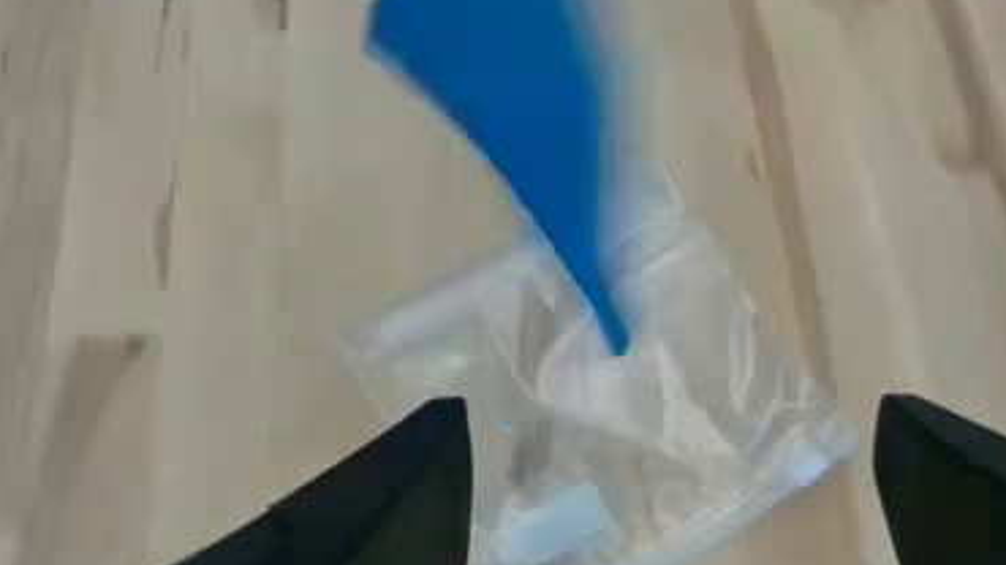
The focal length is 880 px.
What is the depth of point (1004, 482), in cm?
7.9
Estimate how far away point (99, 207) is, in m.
0.368
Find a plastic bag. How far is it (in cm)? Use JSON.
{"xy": [643, 446], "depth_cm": 35.6}
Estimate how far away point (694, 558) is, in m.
0.341
